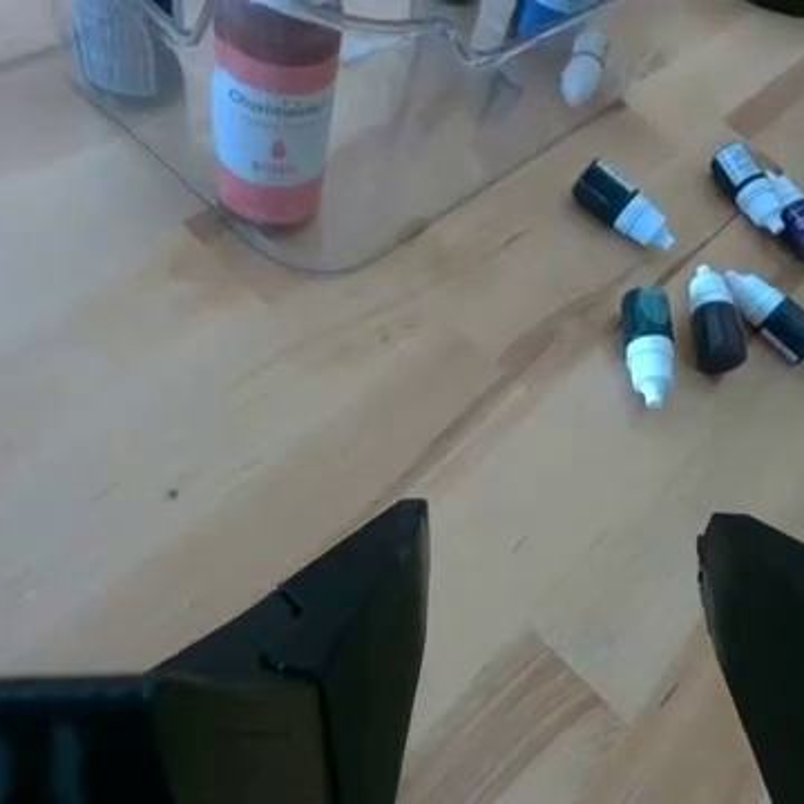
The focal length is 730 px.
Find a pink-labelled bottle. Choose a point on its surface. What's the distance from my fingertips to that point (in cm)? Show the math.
Where the fingertips would meet: at (573, 535), depth ≈ 11.0 cm
Pink-labelled bottle: at (280, 52), depth ≈ 19.9 cm
Forward = object depth − fingertip depth = 19.9 − 11.0 = 8.9 cm
Right of the fingertips ≈ -7.3 cm
Down from the fingertips ≈ -11.8 cm
Straight-line distance = √(forward² + right² + down²) = √(8.9² + (-7.3)² + (-11.8)²) = 16.5 cm
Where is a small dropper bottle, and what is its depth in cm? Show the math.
Location: (606, 193)
Edge pixels: (583, 174), (669, 249)
Apparent size = √((669 − 583)² + (249 − 174)²) = 114 px
True size ≈ 4.8 cm
Depth = focal length × true size / apparent size = 730 × 4.8 / 114 = 30.7 cm
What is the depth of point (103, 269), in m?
0.231
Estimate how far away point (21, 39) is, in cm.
26.6
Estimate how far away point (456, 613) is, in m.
0.212
